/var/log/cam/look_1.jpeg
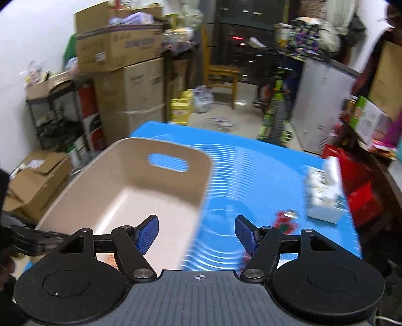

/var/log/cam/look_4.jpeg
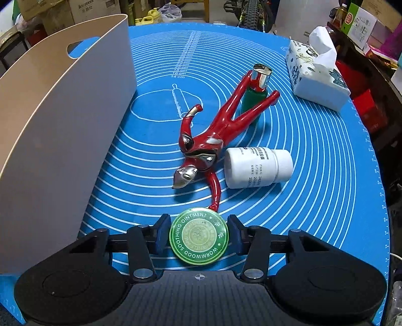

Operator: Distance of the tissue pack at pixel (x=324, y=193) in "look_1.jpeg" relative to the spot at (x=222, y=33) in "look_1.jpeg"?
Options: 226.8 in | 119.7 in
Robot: 119.7 in
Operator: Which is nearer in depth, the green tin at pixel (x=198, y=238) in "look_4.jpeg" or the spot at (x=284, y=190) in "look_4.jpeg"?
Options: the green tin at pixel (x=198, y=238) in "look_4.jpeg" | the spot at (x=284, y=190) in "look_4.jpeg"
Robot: the green tin at pixel (x=198, y=238) in "look_4.jpeg"
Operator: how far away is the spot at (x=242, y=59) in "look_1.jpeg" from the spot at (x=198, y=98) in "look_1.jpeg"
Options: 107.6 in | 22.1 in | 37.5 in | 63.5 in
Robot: 63.5 in
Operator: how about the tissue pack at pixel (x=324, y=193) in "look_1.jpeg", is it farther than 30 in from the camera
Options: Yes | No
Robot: No
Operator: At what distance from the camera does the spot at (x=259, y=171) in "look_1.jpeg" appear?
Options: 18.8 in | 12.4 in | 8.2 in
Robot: 18.8 in
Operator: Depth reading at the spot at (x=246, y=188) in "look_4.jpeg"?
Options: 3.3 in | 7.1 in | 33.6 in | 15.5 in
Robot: 7.1 in
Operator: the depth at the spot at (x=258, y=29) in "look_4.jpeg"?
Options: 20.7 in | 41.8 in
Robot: 20.7 in
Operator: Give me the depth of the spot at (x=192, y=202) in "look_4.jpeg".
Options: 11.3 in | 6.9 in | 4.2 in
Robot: 6.9 in
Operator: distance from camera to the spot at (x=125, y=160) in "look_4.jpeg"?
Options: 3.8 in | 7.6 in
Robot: 7.6 in
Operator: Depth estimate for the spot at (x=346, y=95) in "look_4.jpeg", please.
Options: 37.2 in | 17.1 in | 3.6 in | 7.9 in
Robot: 7.9 in
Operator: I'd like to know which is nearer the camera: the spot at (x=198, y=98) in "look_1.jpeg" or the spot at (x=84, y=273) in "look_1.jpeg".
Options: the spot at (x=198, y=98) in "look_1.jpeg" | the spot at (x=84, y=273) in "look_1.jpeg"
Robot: the spot at (x=84, y=273) in "look_1.jpeg"
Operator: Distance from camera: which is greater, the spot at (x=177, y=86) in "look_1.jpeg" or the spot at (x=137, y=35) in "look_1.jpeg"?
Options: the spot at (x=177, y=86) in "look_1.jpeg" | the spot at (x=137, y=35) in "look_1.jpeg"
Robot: the spot at (x=177, y=86) in "look_1.jpeg"
